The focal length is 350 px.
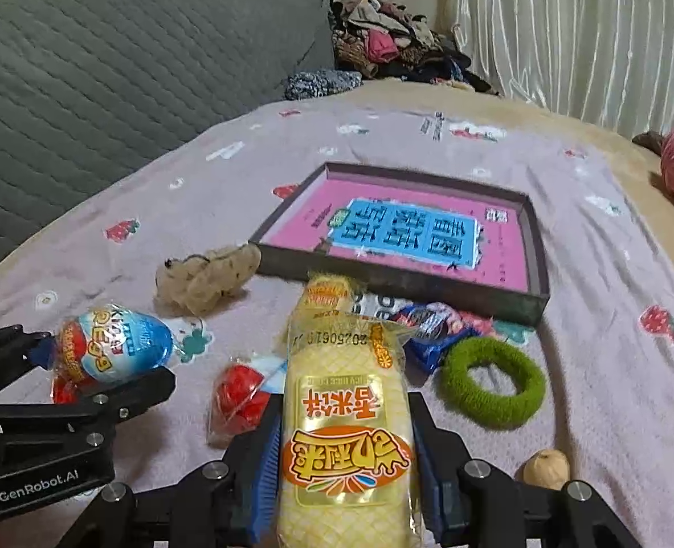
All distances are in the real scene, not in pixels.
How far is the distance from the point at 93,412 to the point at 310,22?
67.23 inches

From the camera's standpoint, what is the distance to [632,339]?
24.7cm

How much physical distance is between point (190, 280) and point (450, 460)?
267 mm

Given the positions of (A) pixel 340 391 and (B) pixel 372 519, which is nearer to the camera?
(B) pixel 372 519

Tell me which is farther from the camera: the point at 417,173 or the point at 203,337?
the point at 417,173

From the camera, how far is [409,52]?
5.197ft

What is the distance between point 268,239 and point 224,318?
12.2 cm

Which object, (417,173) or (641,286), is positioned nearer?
(641,286)

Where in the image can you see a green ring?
[494,379]

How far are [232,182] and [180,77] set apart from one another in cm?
51.7

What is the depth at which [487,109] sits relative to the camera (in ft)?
3.42

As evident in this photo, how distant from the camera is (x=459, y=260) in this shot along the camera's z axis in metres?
0.36

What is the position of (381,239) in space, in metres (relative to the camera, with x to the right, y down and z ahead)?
(0.050, -0.039, 0.394)

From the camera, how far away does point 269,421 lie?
0.10 m

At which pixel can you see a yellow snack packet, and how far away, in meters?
[346,450], 0.087 meters

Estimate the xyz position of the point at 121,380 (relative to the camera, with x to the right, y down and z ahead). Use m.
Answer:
(-0.107, 0.049, 0.143)

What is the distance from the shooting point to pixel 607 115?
5.983 feet

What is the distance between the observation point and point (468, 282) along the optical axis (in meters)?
0.29

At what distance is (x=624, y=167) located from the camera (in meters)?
0.71
